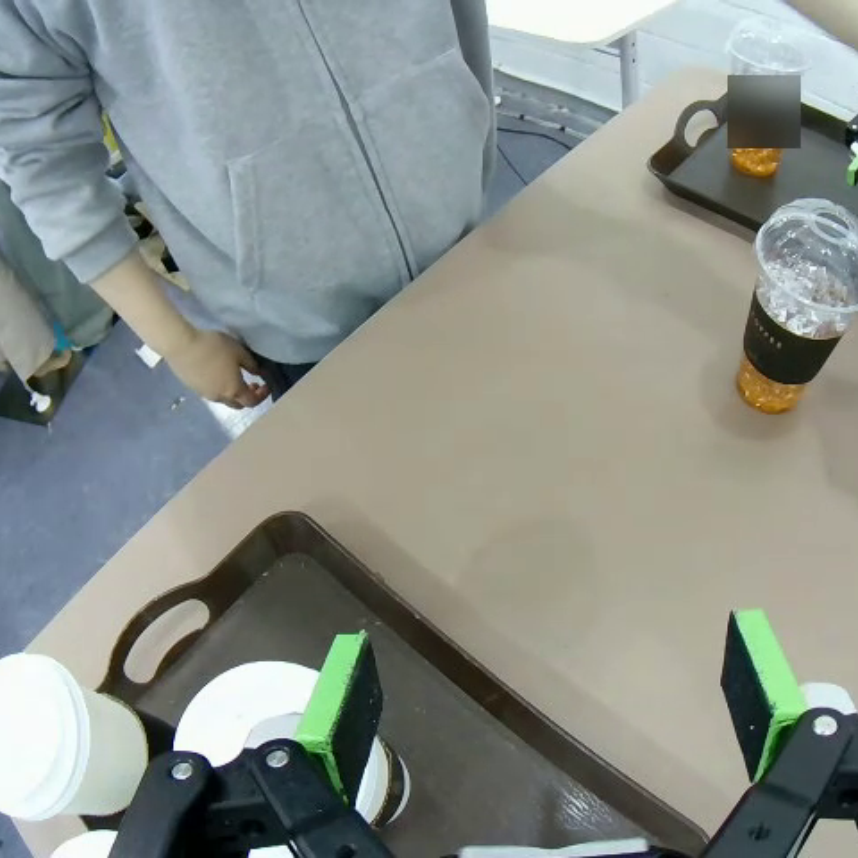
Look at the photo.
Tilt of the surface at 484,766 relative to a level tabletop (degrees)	1
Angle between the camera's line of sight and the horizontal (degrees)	56
